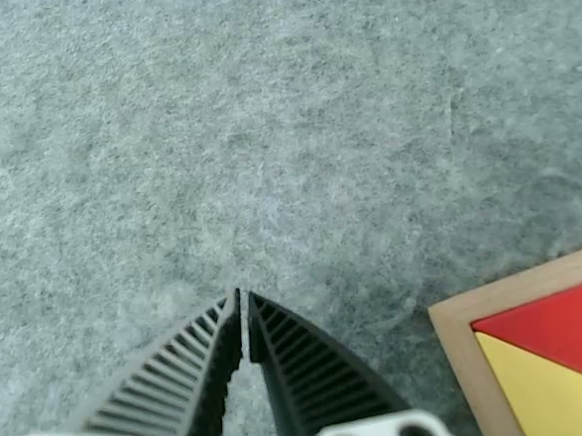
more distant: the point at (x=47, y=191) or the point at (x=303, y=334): the point at (x=47, y=191)
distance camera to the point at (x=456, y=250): 14.9 centimeters
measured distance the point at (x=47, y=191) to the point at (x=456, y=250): 18.3 centimeters
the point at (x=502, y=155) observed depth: 15.6 centimeters
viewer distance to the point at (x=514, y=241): 14.5 centimeters
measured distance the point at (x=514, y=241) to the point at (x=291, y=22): 13.5 centimeters
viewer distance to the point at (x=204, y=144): 19.5 centimeters
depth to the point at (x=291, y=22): 20.7 centimeters
